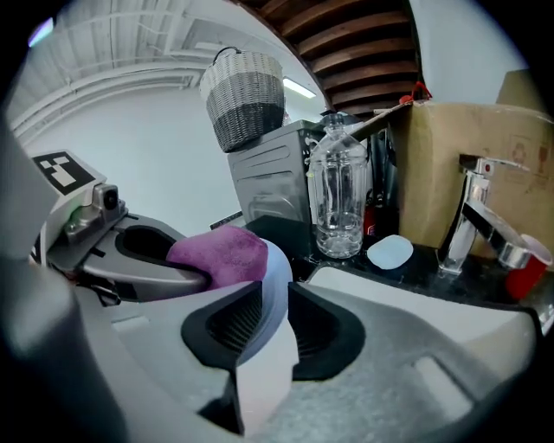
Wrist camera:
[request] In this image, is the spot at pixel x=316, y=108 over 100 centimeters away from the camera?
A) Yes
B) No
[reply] A) Yes
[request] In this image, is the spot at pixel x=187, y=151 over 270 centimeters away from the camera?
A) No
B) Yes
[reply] A) No
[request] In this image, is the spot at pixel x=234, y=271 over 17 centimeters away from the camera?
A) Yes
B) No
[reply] B) No
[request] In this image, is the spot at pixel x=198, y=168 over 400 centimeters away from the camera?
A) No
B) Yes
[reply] A) No
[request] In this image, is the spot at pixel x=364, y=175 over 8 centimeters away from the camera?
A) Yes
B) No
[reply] A) Yes
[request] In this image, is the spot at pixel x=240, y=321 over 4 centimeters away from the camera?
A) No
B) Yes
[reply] B) Yes
